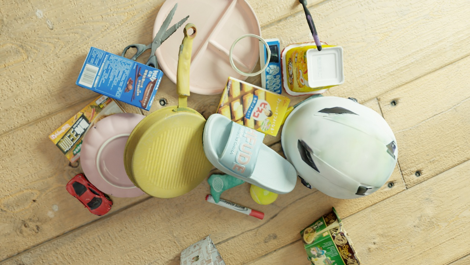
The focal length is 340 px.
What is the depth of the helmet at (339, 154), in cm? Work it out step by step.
Edges: (281, 147), (397, 147)
Physical span across the view ~ 25.1 cm
Apparent span = 397 - 281 = 116 px
Depth = focal length * physical span / apparent span = 340 * 25.1 / 116 = 73.6 cm
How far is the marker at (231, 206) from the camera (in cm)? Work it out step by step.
Edges: (205, 196), (263, 216)
Physical span across the view ~ 14.4 cm
Apparent span = sqrt((263 - 205)**2 + (216 - 196)**2) = 61 px
Depth = focal length * physical span / apparent span = 340 * 14.4 / 61 = 80.3 cm
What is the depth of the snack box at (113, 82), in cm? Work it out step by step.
Edges: (82, 65), (156, 91)
Physical span across the view ~ 15.9 cm
Apparent span = sqrt((156 - 82)**2 + (91 - 65)**2) = 78 px
Depth = focal length * physical span / apparent span = 340 * 15.9 / 78 = 69.3 cm
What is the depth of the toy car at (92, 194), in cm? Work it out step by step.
Edges: (71, 179), (108, 212)
Physical span across the view ~ 10.7 cm
Apparent span = sqrt((108 - 71)**2 + (212 - 179)**2) = 50 px
Depth = focal length * physical span / apparent span = 340 * 10.7 / 50 = 72.8 cm
